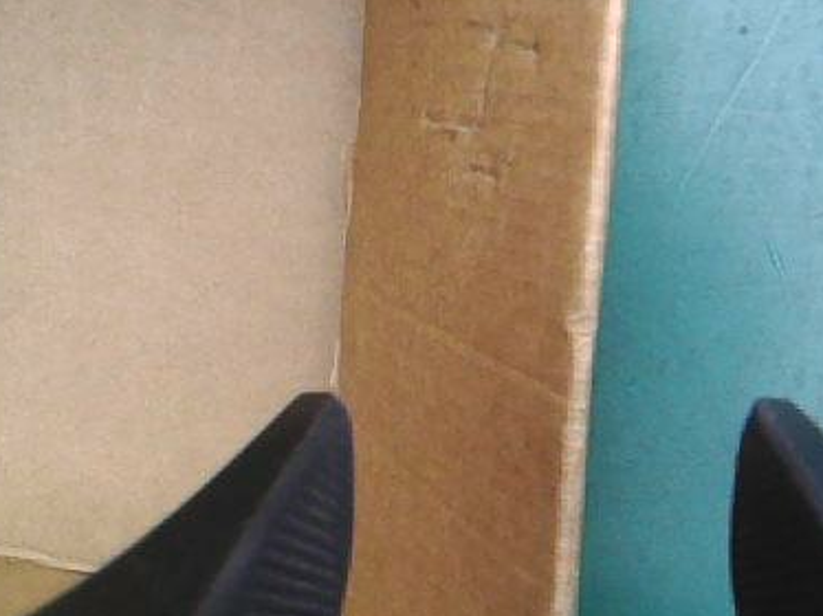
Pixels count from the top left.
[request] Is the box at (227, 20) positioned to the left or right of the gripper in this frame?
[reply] left
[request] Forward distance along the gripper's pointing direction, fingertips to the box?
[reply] approx. 16.0 centimetres
